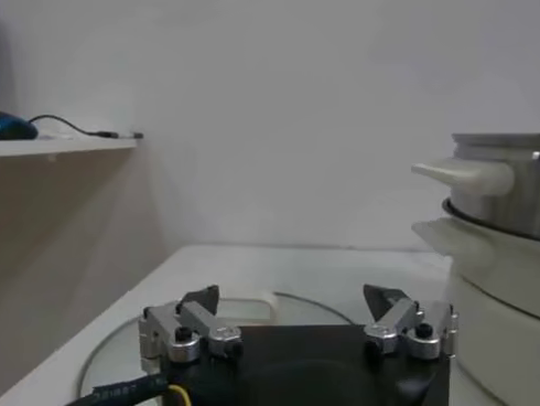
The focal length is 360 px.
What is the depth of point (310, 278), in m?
0.561
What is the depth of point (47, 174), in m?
0.735
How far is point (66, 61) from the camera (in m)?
0.692
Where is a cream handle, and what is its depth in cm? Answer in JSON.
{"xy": [482, 178], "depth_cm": 26.1}
